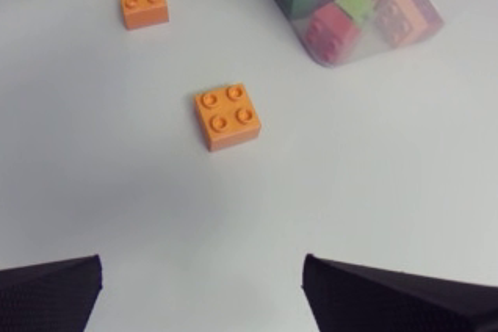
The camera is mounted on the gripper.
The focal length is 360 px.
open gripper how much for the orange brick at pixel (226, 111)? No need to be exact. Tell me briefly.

Around 3 cm across.

